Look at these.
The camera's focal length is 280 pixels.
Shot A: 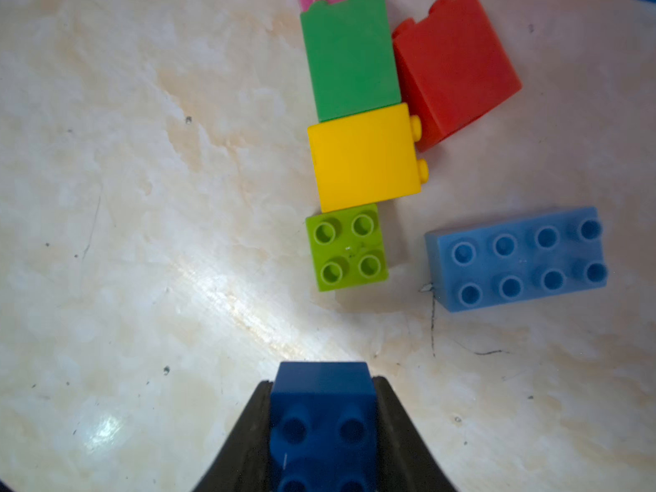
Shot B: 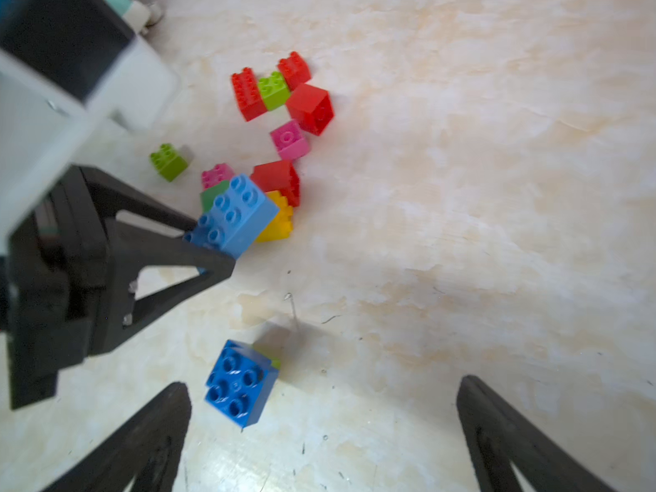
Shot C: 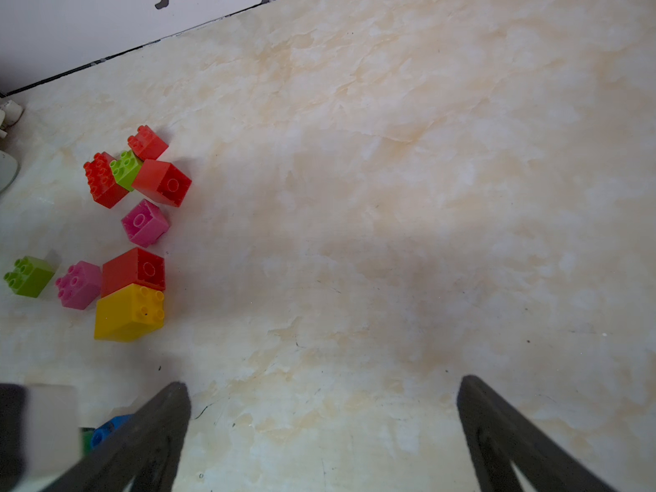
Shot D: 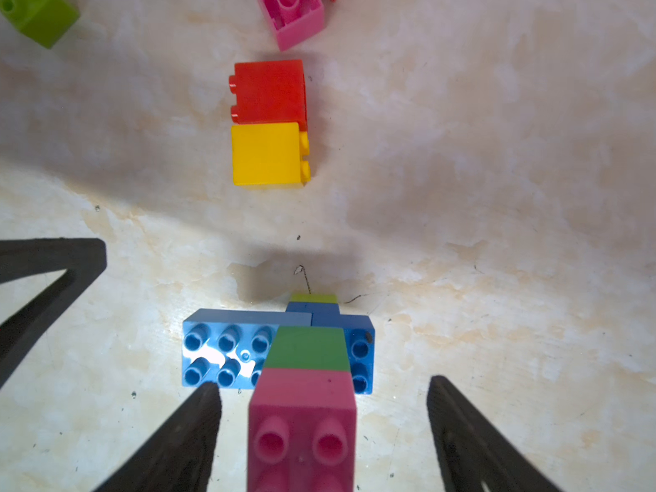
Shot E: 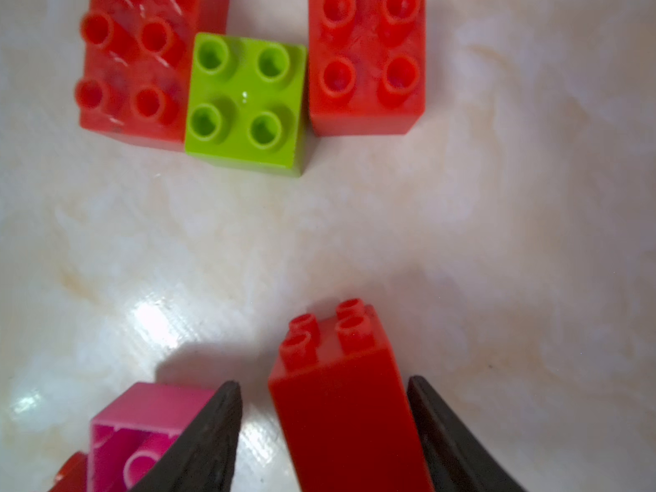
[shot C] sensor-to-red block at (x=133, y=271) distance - 242 mm
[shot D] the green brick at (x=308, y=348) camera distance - 116 mm
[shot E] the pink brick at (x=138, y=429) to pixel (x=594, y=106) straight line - 176 mm
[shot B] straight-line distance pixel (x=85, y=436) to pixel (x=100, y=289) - 217 mm
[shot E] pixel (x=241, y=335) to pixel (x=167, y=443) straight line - 35 mm
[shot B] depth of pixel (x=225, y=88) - 386 mm
